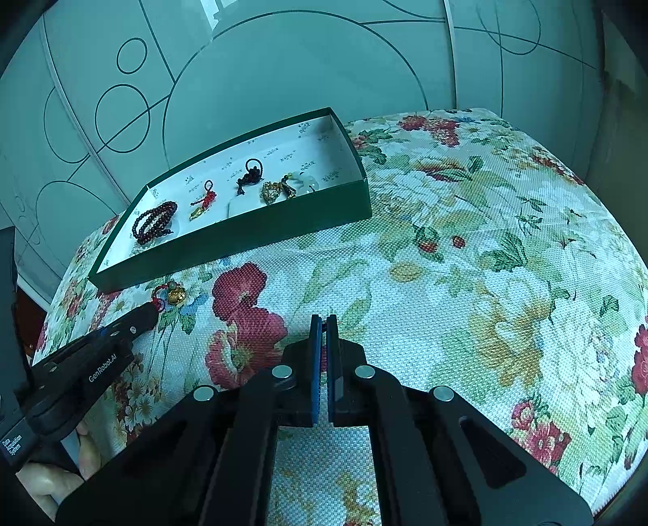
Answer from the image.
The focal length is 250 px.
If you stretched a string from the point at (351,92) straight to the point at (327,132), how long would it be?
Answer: 107 mm
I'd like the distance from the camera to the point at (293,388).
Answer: 75 mm
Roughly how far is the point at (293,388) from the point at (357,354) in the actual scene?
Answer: 29 mm
